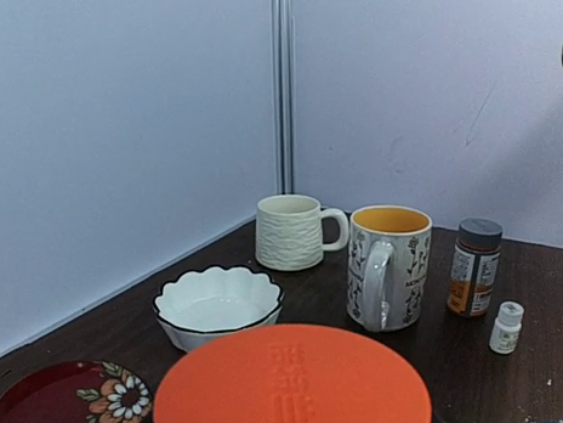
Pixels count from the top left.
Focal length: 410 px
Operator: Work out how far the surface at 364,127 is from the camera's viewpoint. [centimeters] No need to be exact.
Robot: ~79 centimeters
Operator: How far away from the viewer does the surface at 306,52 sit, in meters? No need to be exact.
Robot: ~0.81 meters
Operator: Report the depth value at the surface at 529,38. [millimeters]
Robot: ~574 millimeters
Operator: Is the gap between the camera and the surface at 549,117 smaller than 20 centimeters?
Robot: no
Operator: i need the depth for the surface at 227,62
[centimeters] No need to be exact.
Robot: ~70 centimeters
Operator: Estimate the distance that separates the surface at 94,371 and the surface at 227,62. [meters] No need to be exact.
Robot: ~0.56 meters
